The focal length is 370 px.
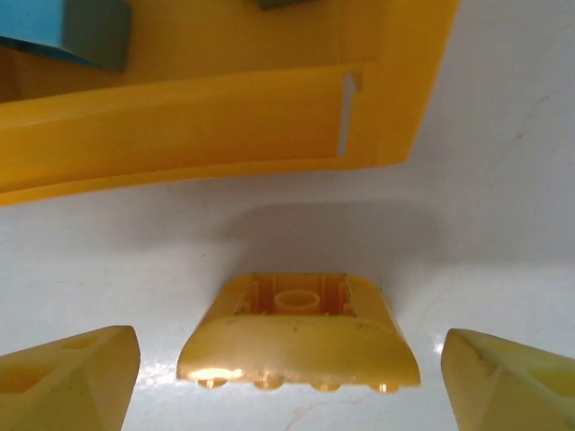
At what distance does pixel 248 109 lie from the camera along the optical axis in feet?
0.235

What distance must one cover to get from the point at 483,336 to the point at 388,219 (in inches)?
1.71

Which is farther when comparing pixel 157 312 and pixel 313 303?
pixel 157 312

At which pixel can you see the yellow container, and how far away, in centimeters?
[223, 113], 7.2 centimeters

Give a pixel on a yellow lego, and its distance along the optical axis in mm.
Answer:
(297,341), 91 mm

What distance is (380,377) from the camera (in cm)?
9.2

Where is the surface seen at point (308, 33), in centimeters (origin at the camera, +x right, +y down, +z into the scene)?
(0.6, -5.2, 10.4)

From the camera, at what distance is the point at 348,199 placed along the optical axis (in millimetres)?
116

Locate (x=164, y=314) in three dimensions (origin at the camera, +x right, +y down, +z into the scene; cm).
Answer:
(-4.3, 3.5, 12.8)

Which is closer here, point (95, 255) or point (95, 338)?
point (95, 338)

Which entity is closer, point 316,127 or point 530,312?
point 316,127

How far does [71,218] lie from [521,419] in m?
0.134

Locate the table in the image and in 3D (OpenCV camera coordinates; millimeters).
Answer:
[512, 178], at (69, -11, 111)

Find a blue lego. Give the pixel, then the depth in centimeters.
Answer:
(64, 24), 7.9 centimeters

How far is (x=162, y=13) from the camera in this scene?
0.346ft

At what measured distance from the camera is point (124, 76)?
0.109 metres

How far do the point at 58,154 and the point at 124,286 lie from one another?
2.44 inches

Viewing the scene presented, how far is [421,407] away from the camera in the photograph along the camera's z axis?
12.8 cm

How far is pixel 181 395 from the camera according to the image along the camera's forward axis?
0.439 ft

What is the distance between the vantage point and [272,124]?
2.93 inches

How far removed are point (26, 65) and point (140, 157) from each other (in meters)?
0.064
